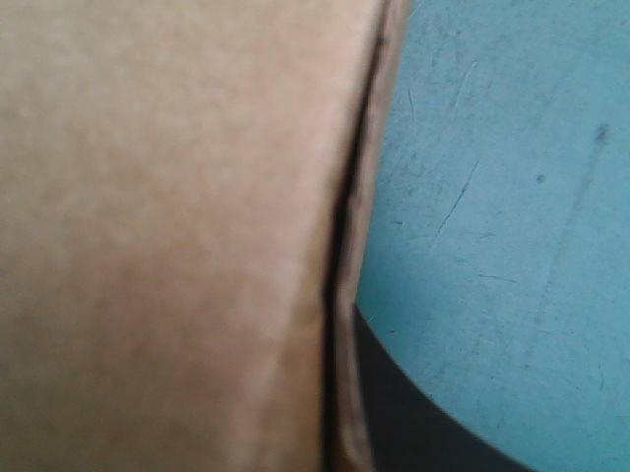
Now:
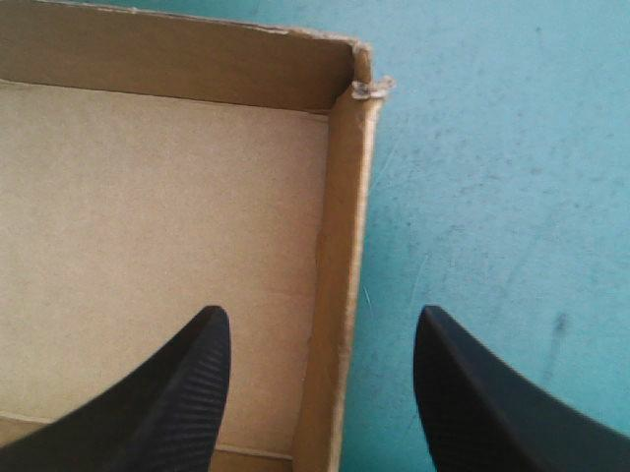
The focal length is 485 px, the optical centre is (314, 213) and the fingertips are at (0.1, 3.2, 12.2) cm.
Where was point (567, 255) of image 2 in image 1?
[611, 68]
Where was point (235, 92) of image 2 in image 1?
out of view
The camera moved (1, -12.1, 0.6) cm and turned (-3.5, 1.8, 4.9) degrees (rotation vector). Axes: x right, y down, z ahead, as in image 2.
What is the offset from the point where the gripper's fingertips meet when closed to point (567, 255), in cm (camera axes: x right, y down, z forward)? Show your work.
Same point in image 1: (611, 68)
Lens distortion: small
Corrected for the turn = (611, 68) rotated by (3.5, -1.8, -4.9) degrees = (582, 14)
Parallax in y = 14 - 255 = -241 px
Pixels from centre = 14 - 213 = -199 px
Depth = (focal length * move down - pixels from centre * move ahead) / parallax = (485 * (-12.1) - (-199) * 0.6) / (-241) = (-5868.5 - (-119.4)) / (-241) = -5749.1 / (-241) = 23.9 cm
Right of the camera ~ 12.3 cm
Down from the camera ~ 2.0 cm
From the fingertips = (right, down, depth) - fingertips = (12.3, 2.0, 23.9) - (0.1, 3.2, 12.2) = (12.2, -1.2, 11.7) cm
Would closing now pinch that exact spot? no
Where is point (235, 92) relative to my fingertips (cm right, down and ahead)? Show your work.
Same point in image 1: out of view, so can't triangulate
Depth by eye ~ 22.3 cm
Right of the camera = (x - centre x) * depth / focal length = (235 - 314) * 22.3 / 485 = -3.6 cm
Down from the camera = (y - centre y) * depth / focal length = (92 - 213) * 22.3 / 485 = -5.6 cm
From the fingertips = (right, down, depth) - fingertips = (-3.6, -5.6, 22.3) - (0.1, 3.2, 12.2) = (-3.7, -8.8, 10.1) cm
Would closing now pinch that exact spot? no
